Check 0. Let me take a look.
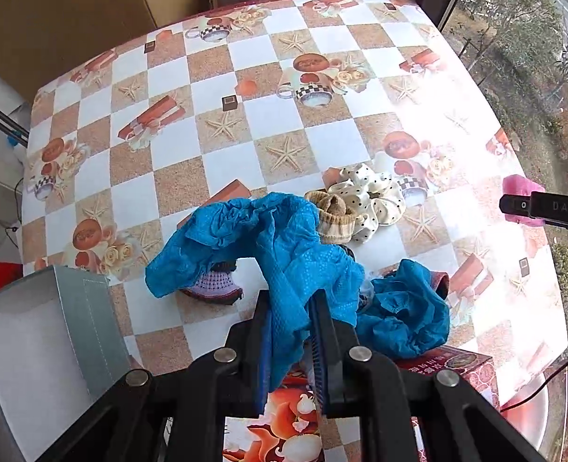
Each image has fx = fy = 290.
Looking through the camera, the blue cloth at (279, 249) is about 12.9 centimetres away.
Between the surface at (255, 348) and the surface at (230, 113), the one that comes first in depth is the surface at (255, 348).
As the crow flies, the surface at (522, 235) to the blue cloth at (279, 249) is 38.4 centimetres.
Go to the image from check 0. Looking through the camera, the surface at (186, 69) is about 36.3 centimetres away.
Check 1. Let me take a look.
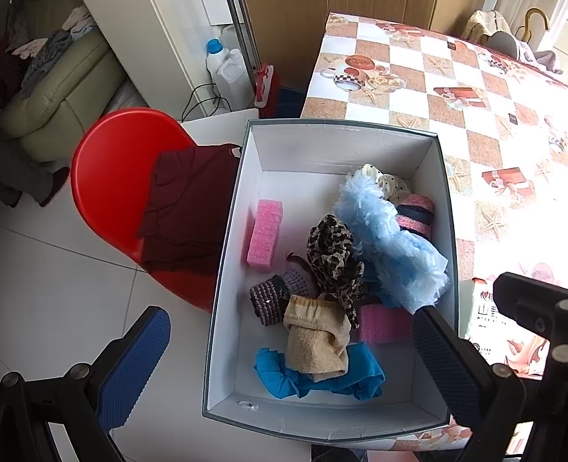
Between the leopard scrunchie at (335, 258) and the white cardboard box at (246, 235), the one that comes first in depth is the leopard scrunchie.
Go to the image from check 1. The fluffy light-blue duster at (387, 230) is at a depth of 22.6 centimetres.
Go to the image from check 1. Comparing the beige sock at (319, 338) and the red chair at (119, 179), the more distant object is the red chair.
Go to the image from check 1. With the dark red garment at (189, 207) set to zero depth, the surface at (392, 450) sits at -38.6 centimetres.
